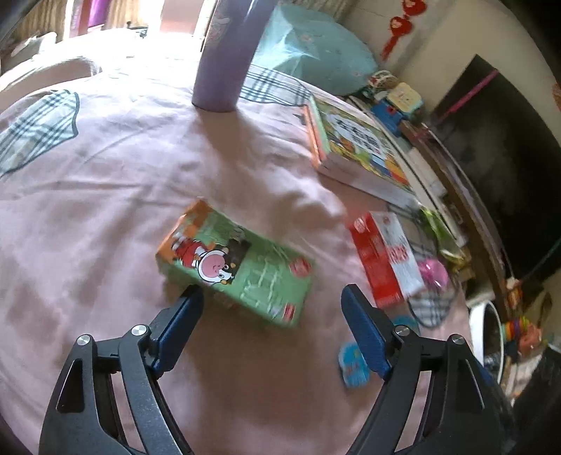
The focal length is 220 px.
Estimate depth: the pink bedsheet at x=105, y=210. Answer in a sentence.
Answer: From the viewpoint of this photo, the pink bedsheet at x=105, y=210 is 124 mm away.
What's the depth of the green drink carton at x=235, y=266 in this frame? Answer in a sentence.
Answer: The z-distance from the camera to the green drink carton at x=235, y=266 is 111 mm.
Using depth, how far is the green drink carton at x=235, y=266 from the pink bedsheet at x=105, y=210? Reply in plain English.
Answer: Straight-line distance, the green drink carton at x=235, y=266 to the pink bedsheet at x=105, y=210: 107 mm.
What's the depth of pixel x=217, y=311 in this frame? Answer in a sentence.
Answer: The depth of pixel x=217, y=311 is 125 mm.
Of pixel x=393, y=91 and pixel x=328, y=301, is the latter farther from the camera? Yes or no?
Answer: no
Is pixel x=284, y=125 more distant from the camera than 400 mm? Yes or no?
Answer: no
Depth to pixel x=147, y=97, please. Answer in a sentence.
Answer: Pixel x=147, y=97 sits 205 mm from the camera.
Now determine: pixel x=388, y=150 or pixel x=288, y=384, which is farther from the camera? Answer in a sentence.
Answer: Looking at pixel x=388, y=150 and pixel x=288, y=384, the one further back is pixel x=388, y=150.
